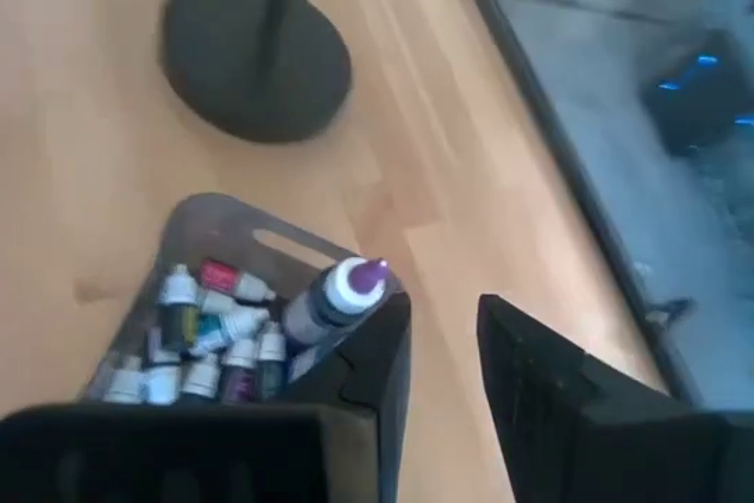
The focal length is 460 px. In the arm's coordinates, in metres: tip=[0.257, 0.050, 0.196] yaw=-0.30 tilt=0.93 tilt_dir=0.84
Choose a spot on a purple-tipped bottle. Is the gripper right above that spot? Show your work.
Purple-tipped bottle: pixel (341, 296)
Where the gripper would land: (244, 414)
Offset right in the image ≈ 0.020 m
Offset up in the image ≈ 0.049 m
Image right, in the arm's axes = (cos(yaw), sin(yaw)) = (cos(-0.30), sin(-0.30)) = (0.955, -0.296)
Image up, in the arm's axes = (-sin(yaw), cos(yaw)) = (0.296, 0.955)
Move = offset right · image right + offset up · image up = 0.020 · (0.955, -0.296) + 0.049 · (0.296, 0.955) = (0.034, 0.041) m
Target = tip + move = (0.257, 0.050) + (0.034, 0.041) = (0.291, 0.091) m
Length of the move = √(0.034² + 0.041²) = 0.053 m
Lined up (within 0.02 m)? 0.053 ≥ 0.02, so no
